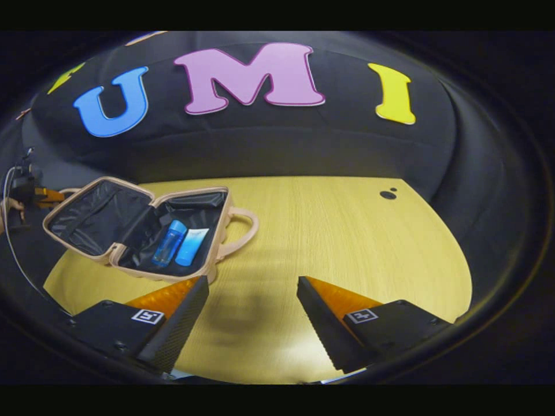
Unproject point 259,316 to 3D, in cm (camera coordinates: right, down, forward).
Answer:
(-2.1, 19.6, 24.1)

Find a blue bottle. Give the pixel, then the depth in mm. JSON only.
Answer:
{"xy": [169, 242], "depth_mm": 366}

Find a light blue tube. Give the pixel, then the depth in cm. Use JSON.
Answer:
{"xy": [192, 247], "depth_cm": 36.9}

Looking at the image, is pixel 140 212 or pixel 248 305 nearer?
pixel 248 305

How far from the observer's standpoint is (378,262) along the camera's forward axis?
0.317 m

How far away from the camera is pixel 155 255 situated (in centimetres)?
33.6

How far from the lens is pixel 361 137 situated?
49.0 centimetres

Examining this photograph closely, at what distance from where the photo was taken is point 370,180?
1.943ft

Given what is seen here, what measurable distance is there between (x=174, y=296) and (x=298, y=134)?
0.520m

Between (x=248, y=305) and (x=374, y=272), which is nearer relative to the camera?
(x=248, y=305)

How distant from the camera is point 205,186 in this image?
0.585m

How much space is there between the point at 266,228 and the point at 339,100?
439 mm

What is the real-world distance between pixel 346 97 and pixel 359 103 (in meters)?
0.046

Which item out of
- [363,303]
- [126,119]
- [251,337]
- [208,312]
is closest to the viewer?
[363,303]

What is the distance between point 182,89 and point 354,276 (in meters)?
0.642

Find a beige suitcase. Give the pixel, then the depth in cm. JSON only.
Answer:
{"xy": [108, 254], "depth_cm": 26.4}

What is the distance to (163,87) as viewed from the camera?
318mm

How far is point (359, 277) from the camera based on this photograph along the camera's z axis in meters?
0.295

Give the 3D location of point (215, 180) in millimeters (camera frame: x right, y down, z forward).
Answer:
(-218, -112, 611)

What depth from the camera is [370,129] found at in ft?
1.521

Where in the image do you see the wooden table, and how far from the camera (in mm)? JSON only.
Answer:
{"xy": [340, 242], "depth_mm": 370}
